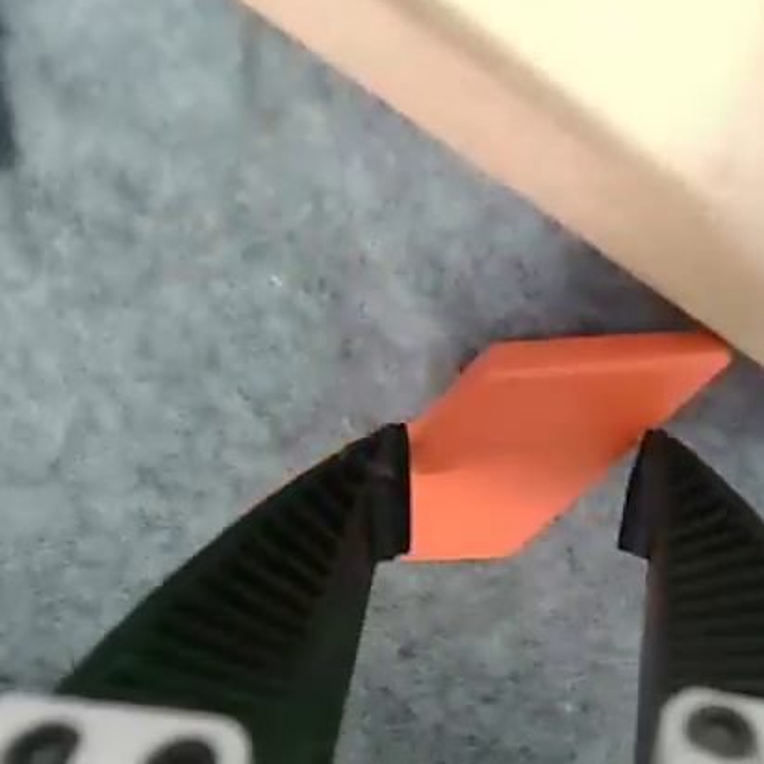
<question>How long does the orange parallelogram at 551,431 measure from end to end?</question>
<answer>1.9 inches</answer>
